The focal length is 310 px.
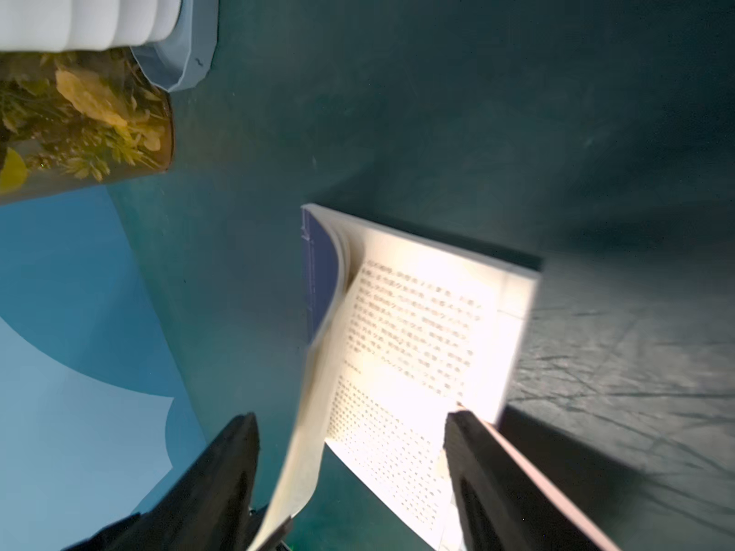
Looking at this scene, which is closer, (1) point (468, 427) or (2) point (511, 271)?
(1) point (468, 427)

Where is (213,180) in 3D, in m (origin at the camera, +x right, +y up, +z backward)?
(-0.136, 0.078, -0.259)

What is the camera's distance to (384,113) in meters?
0.139

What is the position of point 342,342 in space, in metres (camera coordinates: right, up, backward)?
(-0.017, -0.041, -0.206)

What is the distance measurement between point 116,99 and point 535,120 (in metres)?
0.313

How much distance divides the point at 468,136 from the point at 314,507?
1.226ft

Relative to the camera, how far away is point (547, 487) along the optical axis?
0.484ft

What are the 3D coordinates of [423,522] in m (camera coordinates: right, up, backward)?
(0.036, -0.152, -0.212)

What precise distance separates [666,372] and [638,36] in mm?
95

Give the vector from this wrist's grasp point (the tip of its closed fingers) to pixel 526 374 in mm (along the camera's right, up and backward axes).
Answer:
(69, 9, -42)

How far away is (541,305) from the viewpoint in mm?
125

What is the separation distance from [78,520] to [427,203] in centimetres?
78.6

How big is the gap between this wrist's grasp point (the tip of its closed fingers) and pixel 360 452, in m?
0.158

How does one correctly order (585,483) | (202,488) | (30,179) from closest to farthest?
(202,488) < (585,483) < (30,179)

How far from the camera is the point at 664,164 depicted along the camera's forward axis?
0.093 metres

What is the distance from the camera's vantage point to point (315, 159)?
0.174 meters

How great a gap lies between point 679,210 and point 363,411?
0.607 ft

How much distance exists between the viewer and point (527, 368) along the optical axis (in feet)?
0.448

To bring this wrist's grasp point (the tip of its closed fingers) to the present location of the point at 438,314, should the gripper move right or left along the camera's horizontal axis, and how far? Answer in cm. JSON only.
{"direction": "right", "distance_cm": 3.6}

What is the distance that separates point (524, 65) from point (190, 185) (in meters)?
0.298

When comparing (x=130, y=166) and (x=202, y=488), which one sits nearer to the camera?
(x=202, y=488)

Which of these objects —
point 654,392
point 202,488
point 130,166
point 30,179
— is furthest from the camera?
point 130,166

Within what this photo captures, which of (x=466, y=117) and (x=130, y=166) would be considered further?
(x=130, y=166)

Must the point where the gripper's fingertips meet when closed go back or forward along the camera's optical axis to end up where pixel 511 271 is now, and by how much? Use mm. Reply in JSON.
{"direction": "forward", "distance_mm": 31}

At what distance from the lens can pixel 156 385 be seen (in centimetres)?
59.6

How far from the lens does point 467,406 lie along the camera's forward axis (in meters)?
0.159

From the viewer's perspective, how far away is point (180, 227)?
1.130 ft
